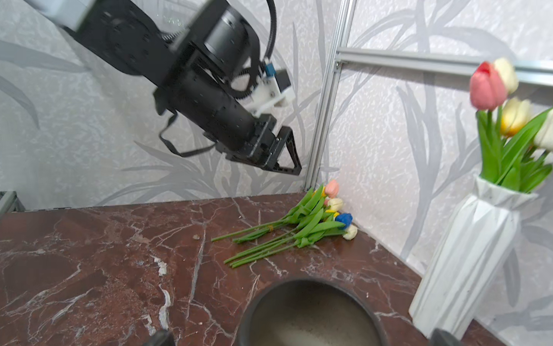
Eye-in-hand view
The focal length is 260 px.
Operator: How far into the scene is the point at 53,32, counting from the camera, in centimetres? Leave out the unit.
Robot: 52.8
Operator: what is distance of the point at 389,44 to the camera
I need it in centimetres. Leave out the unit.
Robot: 63.8
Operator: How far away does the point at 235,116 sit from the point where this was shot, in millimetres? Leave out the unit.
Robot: 350
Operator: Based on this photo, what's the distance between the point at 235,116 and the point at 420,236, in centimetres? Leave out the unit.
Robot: 48.0
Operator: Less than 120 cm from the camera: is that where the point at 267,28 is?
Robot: yes
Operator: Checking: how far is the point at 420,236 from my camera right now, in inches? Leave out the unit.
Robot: 21.9
